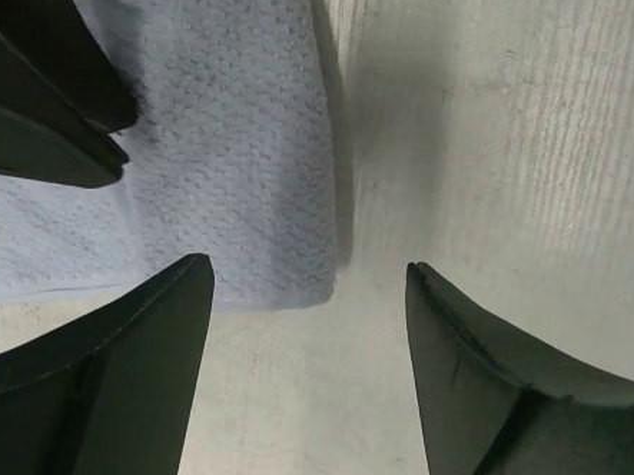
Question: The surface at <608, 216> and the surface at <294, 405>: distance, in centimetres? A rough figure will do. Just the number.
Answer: 16

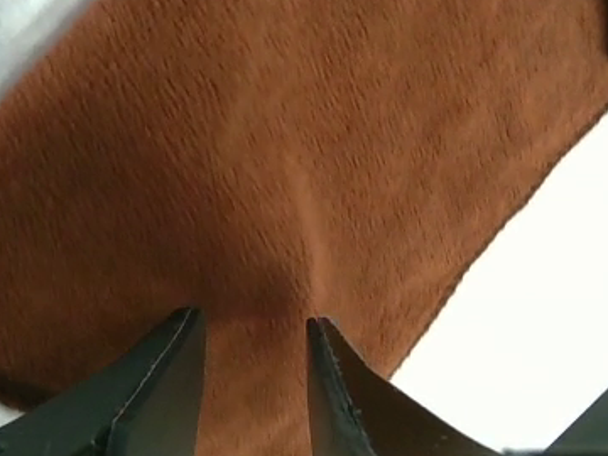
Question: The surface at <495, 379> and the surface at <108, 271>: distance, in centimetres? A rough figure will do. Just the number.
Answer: 19

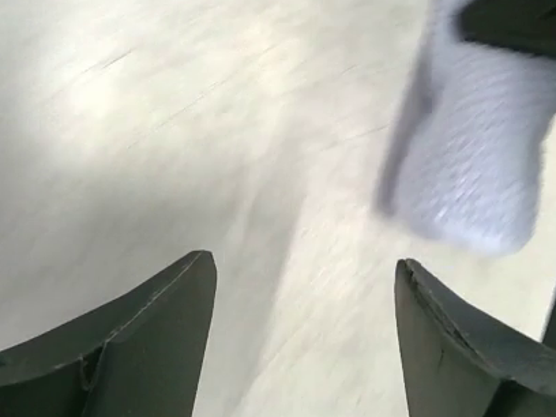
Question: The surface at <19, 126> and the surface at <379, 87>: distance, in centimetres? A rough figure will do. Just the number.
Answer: 13

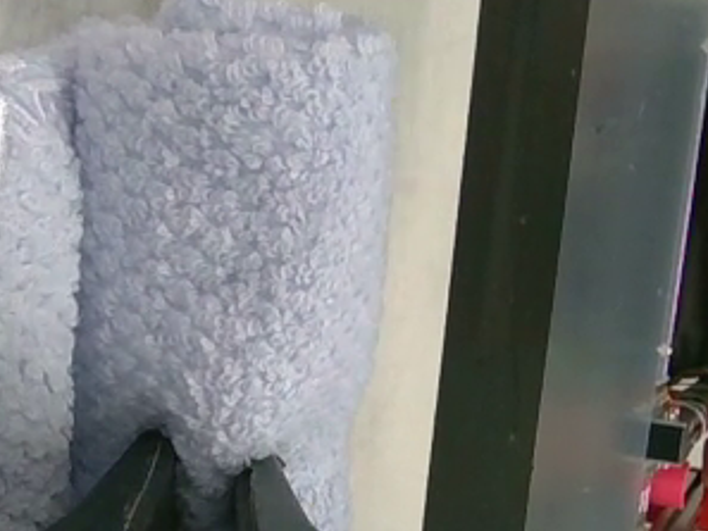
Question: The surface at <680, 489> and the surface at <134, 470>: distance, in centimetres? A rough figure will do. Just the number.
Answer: 84

